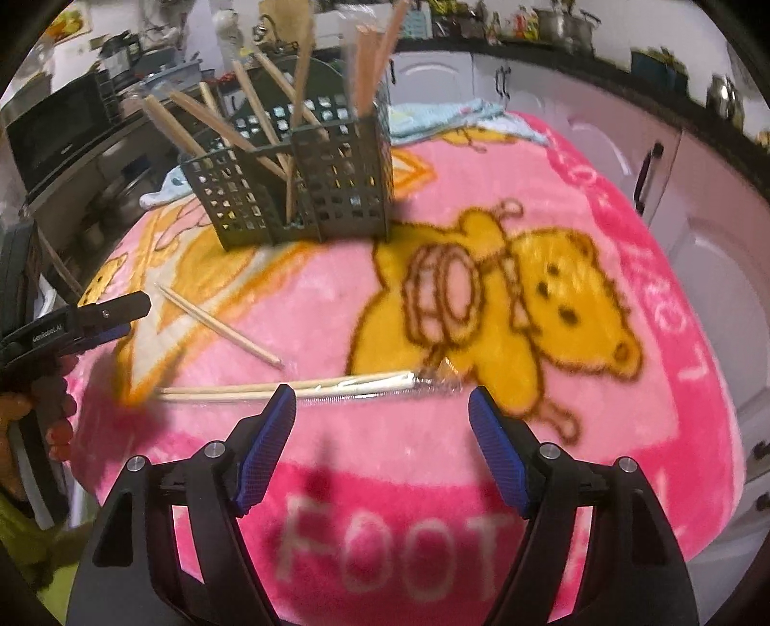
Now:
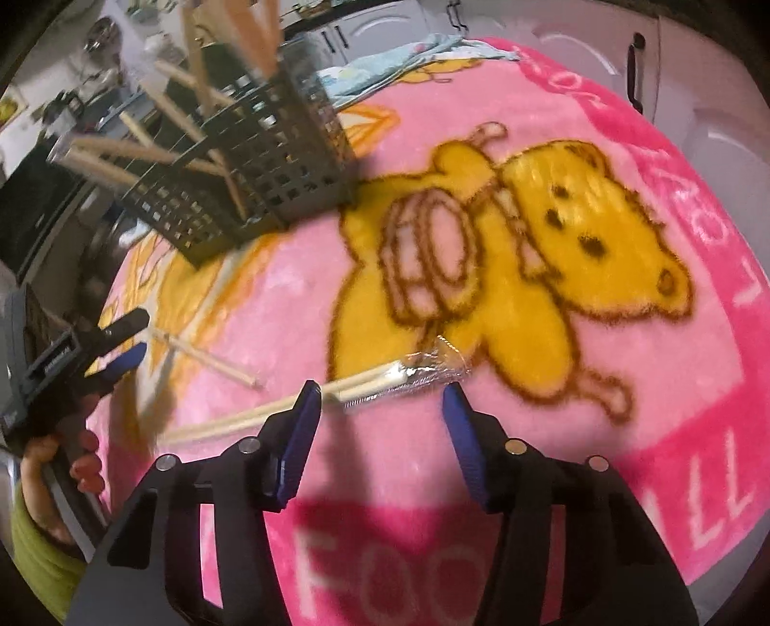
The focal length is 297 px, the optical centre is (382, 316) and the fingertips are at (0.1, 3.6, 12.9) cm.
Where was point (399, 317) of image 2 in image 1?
[412, 336]
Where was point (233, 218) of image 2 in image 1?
[279, 218]
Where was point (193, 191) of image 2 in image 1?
[253, 183]
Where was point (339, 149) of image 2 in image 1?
[388, 191]
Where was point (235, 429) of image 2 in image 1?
[246, 398]
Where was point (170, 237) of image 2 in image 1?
[211, 214]
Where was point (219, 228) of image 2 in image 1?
[264, 222]
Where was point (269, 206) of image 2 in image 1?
[316, 219]
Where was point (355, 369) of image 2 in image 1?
[369, 370]
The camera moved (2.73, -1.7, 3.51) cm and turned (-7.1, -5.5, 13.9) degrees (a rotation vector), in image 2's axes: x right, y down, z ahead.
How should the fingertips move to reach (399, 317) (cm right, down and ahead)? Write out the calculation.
Same point in image 1: (412, 336)
Lens distortion: small
Without the rotation = (412, 336) rotated by (7.1, 5.5, -13.9) degrees = (440, 288)
Shift in x = 440 - 399 = 41 px
Pixels from centre = 440 - 382 = 58 px
Depth = (focal length × move right - pixels from centre × move ahead) / shift = (297 × 2.73 - 58 × 3.51) / 41 = (810.81 - 203.58) / 41 = 607.23 / 41 = 14.8 cm
Right of the camera = (x - centre x) × depth / focal length = (399 - 382) × 14.8 / 297 = 0.8 cm
Down from the camera = (y - centre y) × depth / focal length = (317 - 316) × 14.8 / 297 = 0.0 cm
Offset = (right, down, depth) - fingertips = (0.8, 0.0, 14.8) - (0.1, 3.6, 12.9) = (0.7, -3.6, 1.9) cm
Between the fingers? no
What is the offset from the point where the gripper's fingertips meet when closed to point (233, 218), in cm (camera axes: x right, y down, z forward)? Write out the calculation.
Same point in image 1: (279, 218)
Lens distortion: too large to triangulate
Depth ≈ 20.1 cm
Right of the camera ≈ -11.6 cm
Down from the camera ≈ -7.6 cm
Offset = (right, down, depth) - fingertips = (-11.6, -7.6, 20.1) - (0.1, 3.6, 12.9) = (-11.7, -11.2, 7.2) cm
Between the fingers? no
